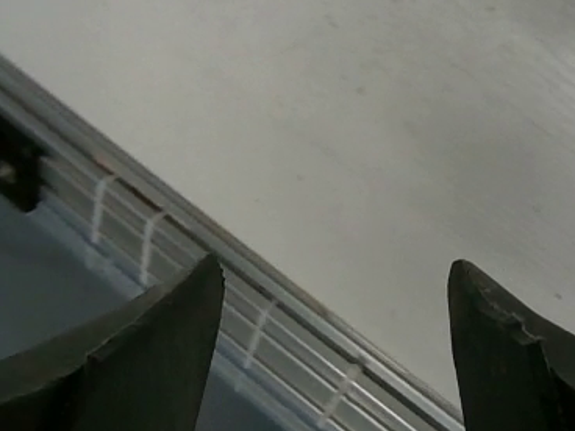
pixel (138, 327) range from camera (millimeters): 102
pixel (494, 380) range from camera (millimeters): 99
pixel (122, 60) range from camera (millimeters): 370
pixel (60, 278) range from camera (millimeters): 547
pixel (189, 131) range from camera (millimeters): 364
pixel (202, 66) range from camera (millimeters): 335
